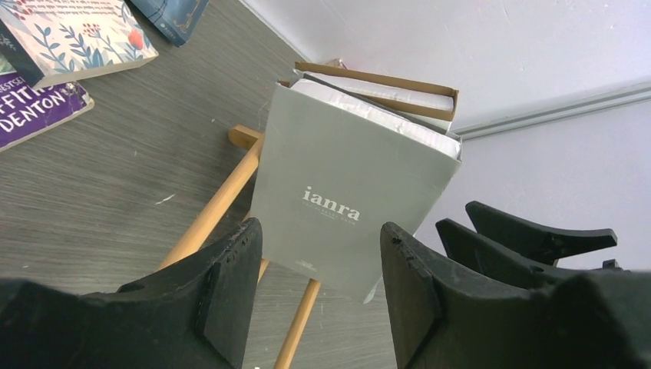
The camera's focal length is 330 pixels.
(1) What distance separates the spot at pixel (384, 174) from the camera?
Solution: 27.6 centimeters or so.
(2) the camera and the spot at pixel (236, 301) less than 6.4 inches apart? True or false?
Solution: True.
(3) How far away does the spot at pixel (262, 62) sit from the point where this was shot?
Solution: Maybe 52.1 centimeters.
